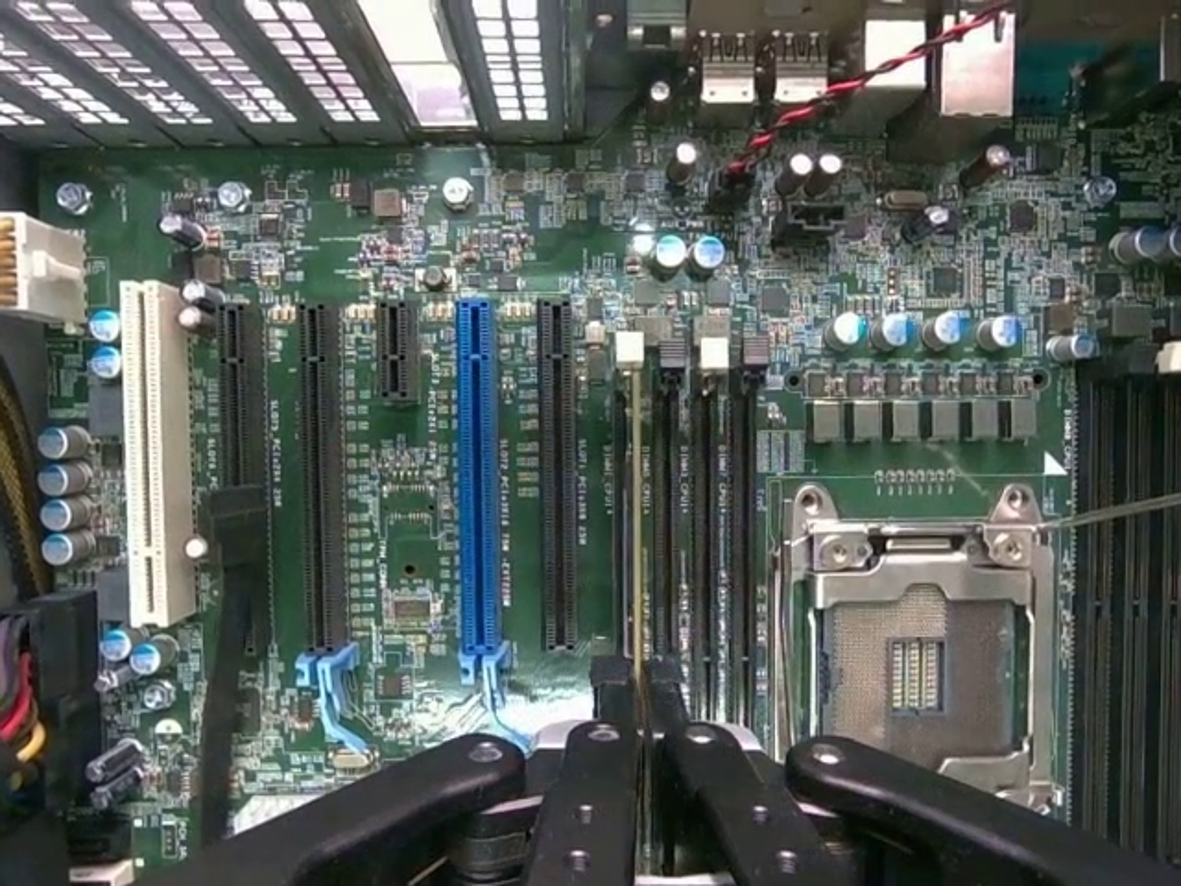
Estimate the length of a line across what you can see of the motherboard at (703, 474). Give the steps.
Actual span ≈ 26.3 cm
Edge pixels: (93, 508), (1073, 454)
Span in pixels = sqrt((1073 - 93)^2 + (508 - 454)^2) = 981 px
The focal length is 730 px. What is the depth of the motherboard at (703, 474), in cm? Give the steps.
Depth = focal length * actual span / span in pixels = 730 * 26.3 / 981 = 19.6 cm
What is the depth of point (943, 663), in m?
0.193
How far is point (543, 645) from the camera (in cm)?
18.6
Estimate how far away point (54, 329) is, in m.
0.190
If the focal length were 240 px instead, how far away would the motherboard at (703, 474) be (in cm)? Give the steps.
Depth = focal length * actual span / span in pixels = 240 * 26.3 / 981 = 6.4 cm
